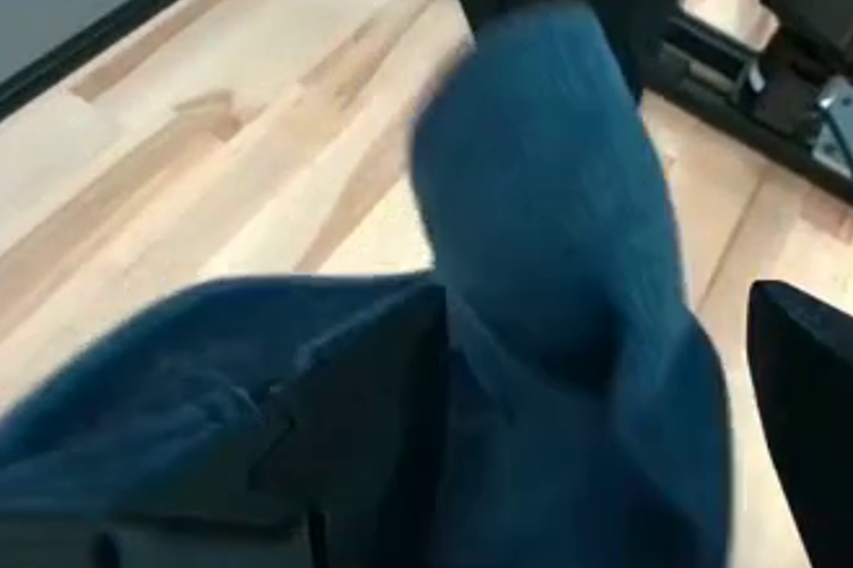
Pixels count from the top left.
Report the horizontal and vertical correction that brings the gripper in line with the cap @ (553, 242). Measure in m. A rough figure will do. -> left 0.01; up 0.02
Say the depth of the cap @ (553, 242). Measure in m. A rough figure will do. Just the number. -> 0.09
